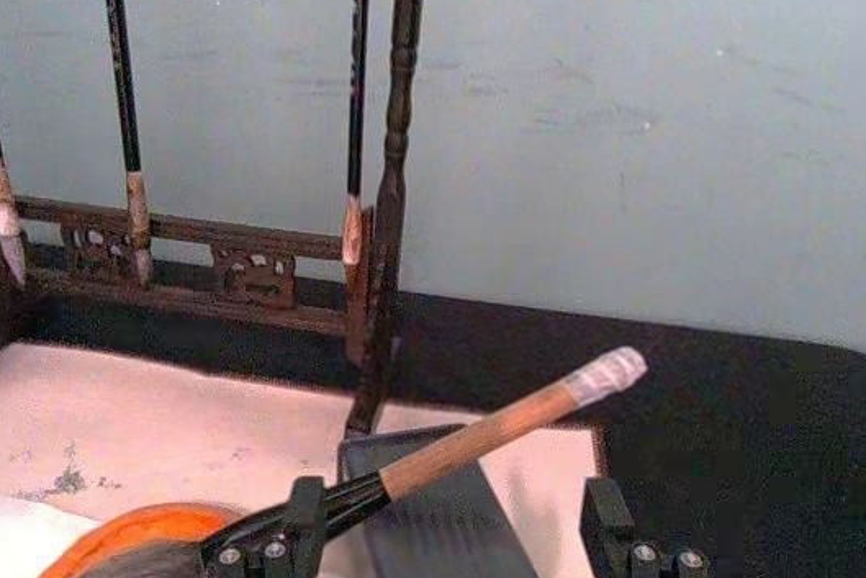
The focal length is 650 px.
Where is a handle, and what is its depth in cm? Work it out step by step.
Location: (619, 367)
Edges: (384, 487), (642, 358)
Span in pixels = sqrt((642 - 384)^2 + (487 - 358)^2) = 288 px
Real span: about 11.5 cm
Distance = focal length * real span / span in pixels = 650 * 11.5 / 288 = 26.0 cm
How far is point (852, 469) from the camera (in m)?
0.377
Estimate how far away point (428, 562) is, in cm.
24.4
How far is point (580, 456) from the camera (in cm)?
36.6
